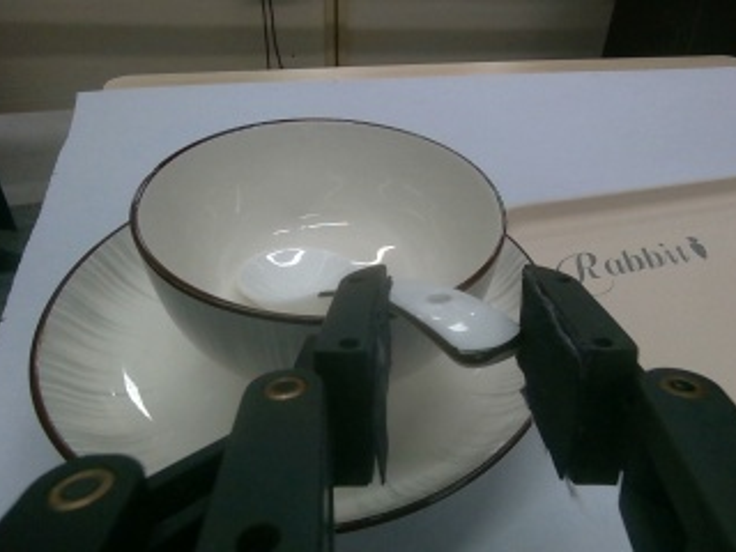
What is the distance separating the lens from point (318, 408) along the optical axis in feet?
0.213

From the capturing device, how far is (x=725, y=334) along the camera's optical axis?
0.711 ft

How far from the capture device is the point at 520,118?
39.7 cm

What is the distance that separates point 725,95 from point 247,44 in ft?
3.893

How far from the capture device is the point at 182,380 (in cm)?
18.8

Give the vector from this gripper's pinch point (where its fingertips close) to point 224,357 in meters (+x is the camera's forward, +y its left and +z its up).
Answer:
(0.031, 0.059, -0.015)

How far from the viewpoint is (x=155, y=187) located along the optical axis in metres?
0.165

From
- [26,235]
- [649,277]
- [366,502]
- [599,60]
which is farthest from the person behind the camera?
[26,235]

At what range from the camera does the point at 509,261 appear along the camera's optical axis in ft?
0.699

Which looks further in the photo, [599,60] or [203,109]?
[599,60]

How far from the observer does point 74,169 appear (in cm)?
31.4

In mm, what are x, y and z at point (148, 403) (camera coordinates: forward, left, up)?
(177, 75, -44)

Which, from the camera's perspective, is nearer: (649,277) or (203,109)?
(649,277)

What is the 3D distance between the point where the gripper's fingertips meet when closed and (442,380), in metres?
0.083

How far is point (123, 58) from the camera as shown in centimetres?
128.4

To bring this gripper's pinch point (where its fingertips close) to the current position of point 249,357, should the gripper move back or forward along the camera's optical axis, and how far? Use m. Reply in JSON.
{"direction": "forward", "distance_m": 0.023}

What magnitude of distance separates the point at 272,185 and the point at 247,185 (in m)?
0.010

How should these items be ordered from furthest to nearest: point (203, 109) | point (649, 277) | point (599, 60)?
point (599, 60)
point (203, 109)
point (649, 277)

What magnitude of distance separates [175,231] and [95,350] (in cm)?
5.1

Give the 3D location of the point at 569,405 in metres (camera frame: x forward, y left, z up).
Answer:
(0.074, -0.031, -0.020)

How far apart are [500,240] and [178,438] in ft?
0.403

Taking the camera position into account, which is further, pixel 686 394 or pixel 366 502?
pixel 366 502

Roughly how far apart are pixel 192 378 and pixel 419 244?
0.099m

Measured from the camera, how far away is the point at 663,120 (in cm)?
41.0

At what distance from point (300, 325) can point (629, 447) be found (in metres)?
0.071

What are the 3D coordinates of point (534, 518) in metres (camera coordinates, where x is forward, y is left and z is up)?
(0.156, -0.054, -0.078)

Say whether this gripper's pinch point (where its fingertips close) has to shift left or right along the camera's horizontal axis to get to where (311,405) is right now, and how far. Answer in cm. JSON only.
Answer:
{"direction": "left", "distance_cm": 2.6}
